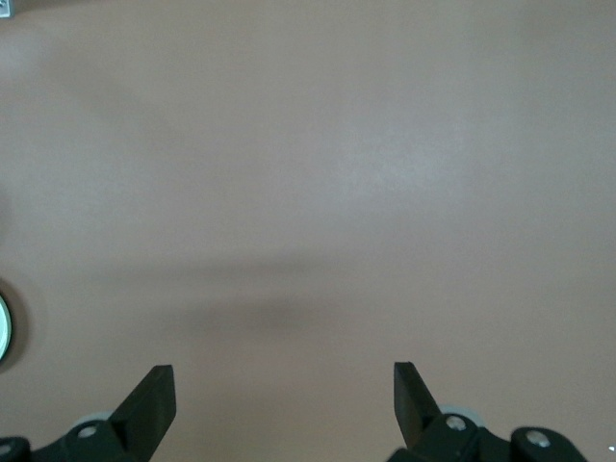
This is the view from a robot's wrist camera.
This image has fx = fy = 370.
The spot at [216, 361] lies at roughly 0.646 m from the camera.
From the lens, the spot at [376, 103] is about 0.592 m away.
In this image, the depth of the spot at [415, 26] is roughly 0.578 m.
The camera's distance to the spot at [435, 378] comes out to 0.622 m.
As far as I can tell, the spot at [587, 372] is 0.603 m from the camera.
